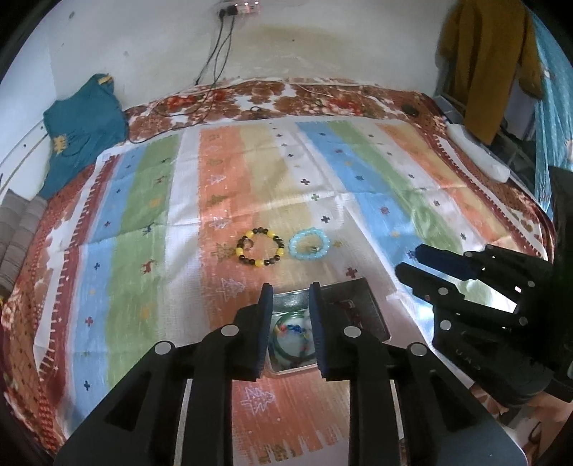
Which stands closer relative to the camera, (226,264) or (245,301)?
(245,301)

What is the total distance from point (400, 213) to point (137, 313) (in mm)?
533

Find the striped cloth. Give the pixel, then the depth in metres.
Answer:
(143, 201), 0.406 metres

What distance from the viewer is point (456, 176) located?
1.954ft

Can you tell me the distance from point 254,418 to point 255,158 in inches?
20.55

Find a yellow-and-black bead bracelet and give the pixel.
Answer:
(260, 246)

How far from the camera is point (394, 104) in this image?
2.792 feet

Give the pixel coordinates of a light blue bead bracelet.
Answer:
(309, 245)

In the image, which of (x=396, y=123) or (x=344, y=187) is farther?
(x=396, y=123)

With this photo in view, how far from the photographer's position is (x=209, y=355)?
0.065m

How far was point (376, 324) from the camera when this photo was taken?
0.761 feet

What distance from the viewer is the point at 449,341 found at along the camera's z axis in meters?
0.082

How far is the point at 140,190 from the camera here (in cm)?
42.8

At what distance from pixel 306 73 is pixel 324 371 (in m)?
1.111

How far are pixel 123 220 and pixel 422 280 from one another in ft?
1.675

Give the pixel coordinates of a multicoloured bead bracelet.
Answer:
(295,328)

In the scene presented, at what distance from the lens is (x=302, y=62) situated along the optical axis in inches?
30.67

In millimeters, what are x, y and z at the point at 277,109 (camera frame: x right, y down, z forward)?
(-49, -473, 726)

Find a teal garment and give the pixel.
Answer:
(82,129)

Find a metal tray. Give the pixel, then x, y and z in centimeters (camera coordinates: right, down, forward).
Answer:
(362, 292), at (9.1, 7.1, 26.3)

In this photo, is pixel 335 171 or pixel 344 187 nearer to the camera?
pixel 344 187

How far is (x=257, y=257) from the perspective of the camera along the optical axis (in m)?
0.352

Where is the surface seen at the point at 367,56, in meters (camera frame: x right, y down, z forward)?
(0.388, -0.897, 0.776)
